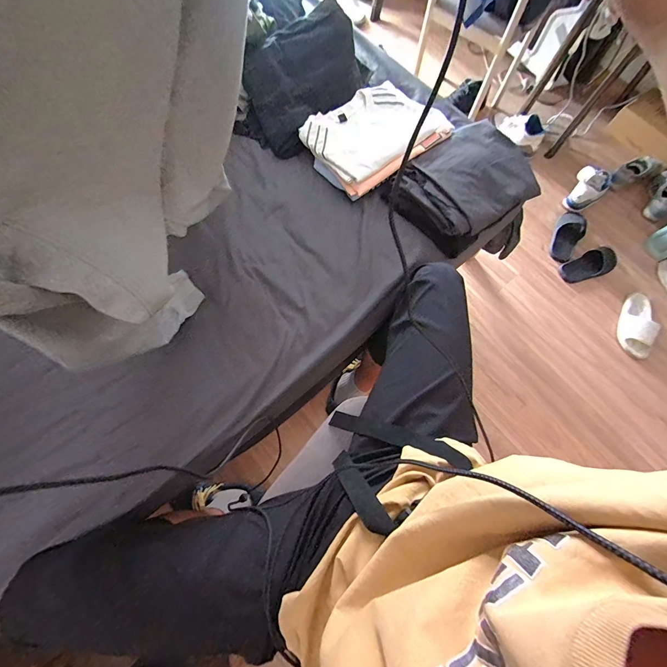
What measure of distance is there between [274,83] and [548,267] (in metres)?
1.170

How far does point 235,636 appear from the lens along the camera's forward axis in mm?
470

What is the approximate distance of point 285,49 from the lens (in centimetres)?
88.9

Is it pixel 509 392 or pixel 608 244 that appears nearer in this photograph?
pixel 509 392

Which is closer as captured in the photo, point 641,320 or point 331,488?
point 331,488

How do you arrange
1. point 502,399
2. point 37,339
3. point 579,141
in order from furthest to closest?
point 579,141 > point 502,399 > point 37,339

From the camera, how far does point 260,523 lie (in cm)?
54.4

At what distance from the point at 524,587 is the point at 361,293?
24.84 inches

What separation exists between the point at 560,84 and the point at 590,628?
216.2 centimetres

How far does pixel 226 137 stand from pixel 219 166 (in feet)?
0.149

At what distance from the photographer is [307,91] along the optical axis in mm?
906

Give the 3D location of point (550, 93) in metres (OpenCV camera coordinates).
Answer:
(1.044, -1.152, 1.615)

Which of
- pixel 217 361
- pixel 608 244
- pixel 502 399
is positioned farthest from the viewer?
pixel 608 244

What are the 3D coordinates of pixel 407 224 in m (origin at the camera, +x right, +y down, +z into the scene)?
(0.189, -0.277, 0.865)

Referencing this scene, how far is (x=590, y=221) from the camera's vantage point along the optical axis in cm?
138.7

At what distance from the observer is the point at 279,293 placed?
0.775 m

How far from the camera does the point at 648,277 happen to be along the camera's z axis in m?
1.325

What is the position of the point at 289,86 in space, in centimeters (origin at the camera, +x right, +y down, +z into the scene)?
(-11.7, -65.0, 89.3)

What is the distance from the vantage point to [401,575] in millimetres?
317

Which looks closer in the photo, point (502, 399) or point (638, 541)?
point (638, 541)

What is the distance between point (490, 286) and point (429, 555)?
119.0 centimetres

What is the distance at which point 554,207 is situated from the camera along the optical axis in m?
1.453

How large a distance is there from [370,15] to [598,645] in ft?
8.319
